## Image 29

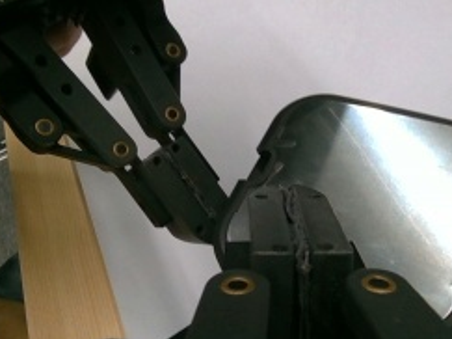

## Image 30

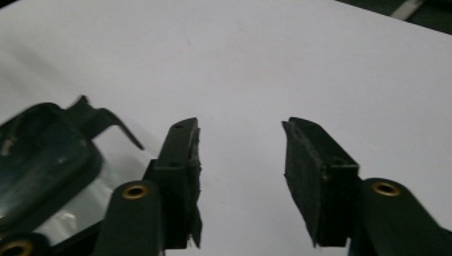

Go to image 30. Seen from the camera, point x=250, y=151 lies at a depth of 27.3 cm.
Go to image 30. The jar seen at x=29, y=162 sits 17.1 cm from the camera.
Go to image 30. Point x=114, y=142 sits 28.9 cm from the camera.
